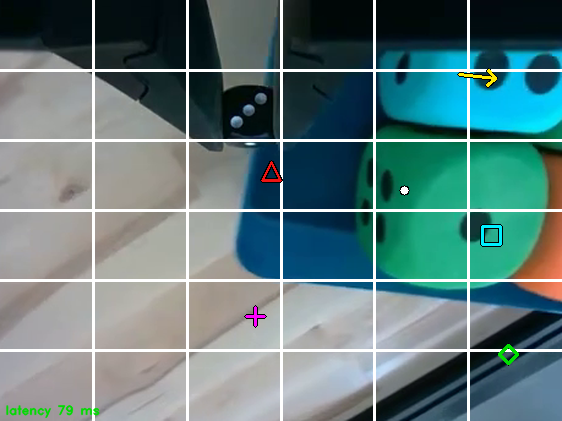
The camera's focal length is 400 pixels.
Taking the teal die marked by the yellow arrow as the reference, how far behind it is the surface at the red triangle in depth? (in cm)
approximately 9 cm
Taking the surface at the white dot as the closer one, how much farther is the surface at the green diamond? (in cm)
approximately 12 cm
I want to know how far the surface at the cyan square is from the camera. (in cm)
approximately 20 cm
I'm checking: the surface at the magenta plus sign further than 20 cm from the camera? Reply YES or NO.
YES
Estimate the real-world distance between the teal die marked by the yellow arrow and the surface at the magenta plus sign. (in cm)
approximately 21 cm
